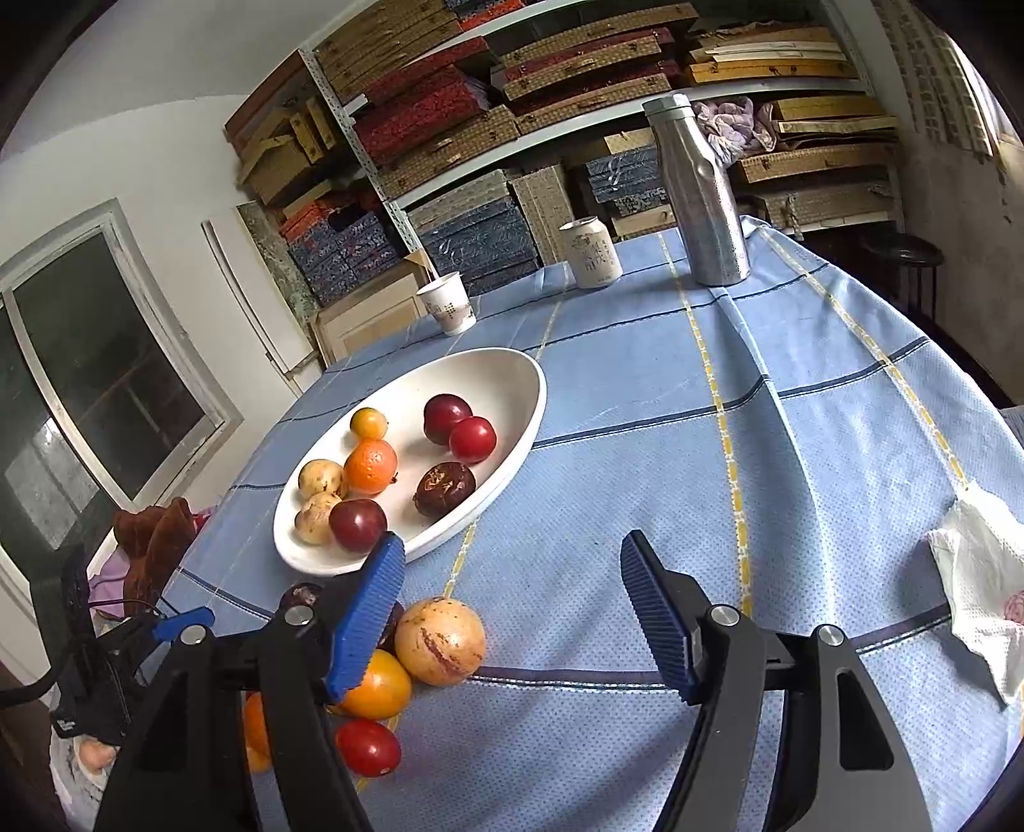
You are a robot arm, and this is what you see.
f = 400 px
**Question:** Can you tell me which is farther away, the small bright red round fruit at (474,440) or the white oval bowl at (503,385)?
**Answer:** The white oval bowl.

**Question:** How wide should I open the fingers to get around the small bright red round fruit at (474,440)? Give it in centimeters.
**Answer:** 3.3 centimeters.

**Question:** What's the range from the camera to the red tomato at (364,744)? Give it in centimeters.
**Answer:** 12.1 centimeters.

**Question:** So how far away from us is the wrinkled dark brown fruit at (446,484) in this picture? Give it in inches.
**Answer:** 9.3 inches.

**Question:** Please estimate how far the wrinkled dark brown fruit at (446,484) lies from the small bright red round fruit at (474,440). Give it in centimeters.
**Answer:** 4.3 centimeters.

